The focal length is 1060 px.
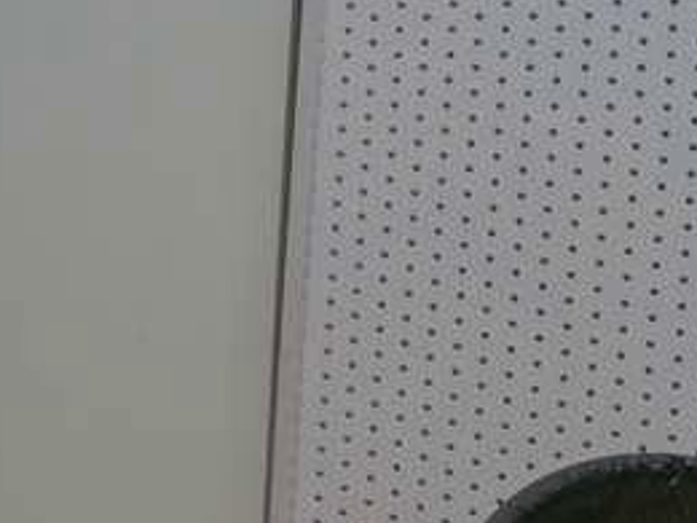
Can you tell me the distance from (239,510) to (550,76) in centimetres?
36.8

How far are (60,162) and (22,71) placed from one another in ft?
0.234

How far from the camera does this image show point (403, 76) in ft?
2.452

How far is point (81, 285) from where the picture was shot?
775 mm

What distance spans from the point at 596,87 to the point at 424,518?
310 mm

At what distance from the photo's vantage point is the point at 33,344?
2.560ft

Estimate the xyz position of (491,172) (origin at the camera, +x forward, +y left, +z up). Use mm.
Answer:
(727, -97, 58)

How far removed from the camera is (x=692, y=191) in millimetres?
690

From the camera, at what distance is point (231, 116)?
0.764 m

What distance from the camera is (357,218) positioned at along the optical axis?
2.431 feet

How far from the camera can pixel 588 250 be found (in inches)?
27.68

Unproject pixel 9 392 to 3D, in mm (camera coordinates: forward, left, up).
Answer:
(782, 249, -98)

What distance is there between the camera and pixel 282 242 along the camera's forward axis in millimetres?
759

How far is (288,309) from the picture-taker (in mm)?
750

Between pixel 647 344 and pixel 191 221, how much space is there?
32.6cm

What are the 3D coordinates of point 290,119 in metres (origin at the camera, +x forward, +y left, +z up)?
(0.762, 0.039, 0.097)

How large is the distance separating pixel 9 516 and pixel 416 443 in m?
0.311

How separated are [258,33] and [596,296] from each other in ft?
0.968

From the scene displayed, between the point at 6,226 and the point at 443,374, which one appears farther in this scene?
the point at 6,226
